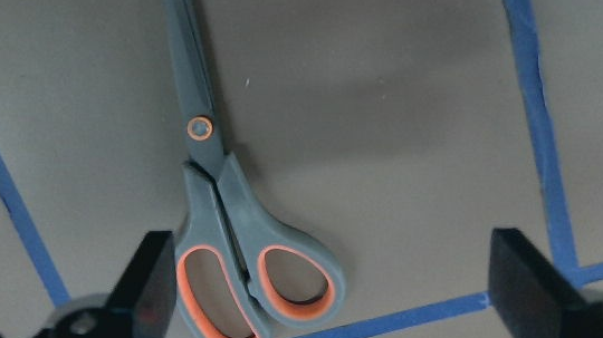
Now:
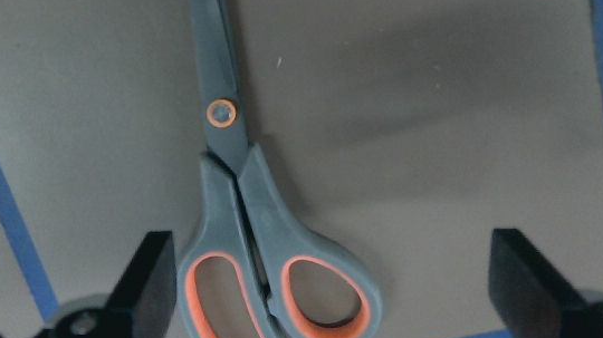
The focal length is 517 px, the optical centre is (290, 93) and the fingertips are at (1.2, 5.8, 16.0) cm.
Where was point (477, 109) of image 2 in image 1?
[418, 116]
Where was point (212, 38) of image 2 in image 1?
[189, 66]
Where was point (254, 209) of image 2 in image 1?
[232, 208]
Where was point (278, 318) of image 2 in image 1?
[257, 299]
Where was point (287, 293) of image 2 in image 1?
[264, 277]
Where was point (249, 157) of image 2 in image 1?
[225, 164]
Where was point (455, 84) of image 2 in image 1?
[398, 95]
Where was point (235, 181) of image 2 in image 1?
[214, 185]
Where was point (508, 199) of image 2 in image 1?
[450, 189]
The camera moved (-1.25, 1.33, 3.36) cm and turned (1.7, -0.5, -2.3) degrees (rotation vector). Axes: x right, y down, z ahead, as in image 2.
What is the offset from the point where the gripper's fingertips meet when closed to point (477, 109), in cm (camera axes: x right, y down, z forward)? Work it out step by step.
In image 1: (418, 116)
Lens distortion: small
Without the rotation = (418, 116) rotated by (-1.7, 0.5, 2.3) degrees = (422, 137)
Shift in x = 422 - 477 = -55 px
Pixels from centre = 422 - 290 = 132 px
Depth = (focal length × move right - pixels from centre × move ahead) / shift = (517 × (-1.25) - 132 × 3.36) / (-55) = (-646.25 - 443.52) / (-55) = -1089.77 / (-55) = 19.8 cm
Right of the camera = (x - centre x) × depth / focal length = (477 - 290) × 19.8 / 517 = 7.2 cm
Down from the camera = (y - centre y) × depth / focal length = (109 - 93) × 19.8 / 517 = 0.6 cm
Offset = (right, down, depth) - fingertips = (7.2, 0.6, 19.8) - (1.2, 5.8, 16.0) = (6.0, -5.2, 3.8) cm
Would closing now pinch that exact spot? no
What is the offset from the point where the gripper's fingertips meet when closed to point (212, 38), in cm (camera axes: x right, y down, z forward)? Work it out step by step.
In image 1: (189, 66)
Lens distortion: small
Without the rotation = (189, 66) rotated by (-1.7, 0.5, 2.3) degrees = (195, 77)
Shift in y = 77 - 38 = 39 px
Pixels from centre = 77 - 93 = -16 px
Depth = (focal length × move down - pixels from centre × move ahead) / shift = (517 × 1.33 - (-16) × 3.36) / 39 = (687.61 - (-53.76)) / 39 = 741.37 / 39 = 19.0 cm
Right of the camera = (x - centre x) × depth / focal length = (212 - 290) × 19.0 / 517 = -2.9 cm
Down from the camera = (y - centre y) × depth / focal length = (38 - 93) × 19.0 / 517 = -2.0 cm
Offset = (right, down, depth) - fingertips = (-2.9, -2.0, 19.0) - (1.2, 5.8, 16.0) = (-4.1, -7.8, 3.0) cm
Would closing now pinch that exact spot? no
